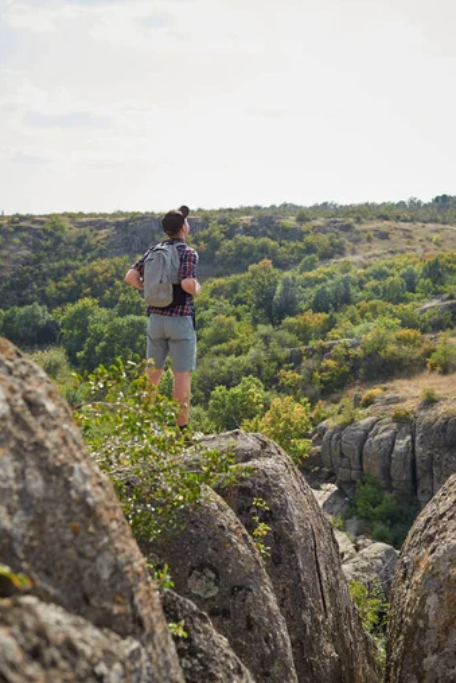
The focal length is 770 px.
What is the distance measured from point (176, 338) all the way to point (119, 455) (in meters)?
2.90

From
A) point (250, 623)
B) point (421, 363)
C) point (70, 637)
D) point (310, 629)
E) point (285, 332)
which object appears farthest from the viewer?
point (285, 332)

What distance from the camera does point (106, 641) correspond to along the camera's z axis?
3177 millimetres

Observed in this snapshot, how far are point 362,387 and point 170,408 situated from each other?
56355mm

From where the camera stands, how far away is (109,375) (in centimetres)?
574

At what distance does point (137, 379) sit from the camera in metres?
5.78

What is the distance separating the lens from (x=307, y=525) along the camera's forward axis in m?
7.60

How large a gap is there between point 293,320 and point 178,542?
69898 mm

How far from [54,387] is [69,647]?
1.30 meters

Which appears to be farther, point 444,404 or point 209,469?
point 444,404

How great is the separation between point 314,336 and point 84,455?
69.6 metres

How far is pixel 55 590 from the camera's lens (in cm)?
325

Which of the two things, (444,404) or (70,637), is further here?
(444,404)

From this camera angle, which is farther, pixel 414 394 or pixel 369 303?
pixel 369 303

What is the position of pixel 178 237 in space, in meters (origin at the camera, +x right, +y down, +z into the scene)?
(-0.53, -1.12, 8.34)

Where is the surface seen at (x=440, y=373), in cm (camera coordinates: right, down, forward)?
(1597, 238, 5789)

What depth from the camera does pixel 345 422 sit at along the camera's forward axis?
5114cm

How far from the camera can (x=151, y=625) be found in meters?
3.57

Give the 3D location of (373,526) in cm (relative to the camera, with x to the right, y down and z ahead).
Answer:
(826, 1052, 4380)

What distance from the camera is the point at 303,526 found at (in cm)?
746

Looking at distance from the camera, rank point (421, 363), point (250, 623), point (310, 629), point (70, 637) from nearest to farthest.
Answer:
point (70, 637) → point (250, 623) → point (310, 629) → point (421, 363)

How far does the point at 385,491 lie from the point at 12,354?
45.6 meters

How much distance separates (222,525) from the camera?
6054 mm
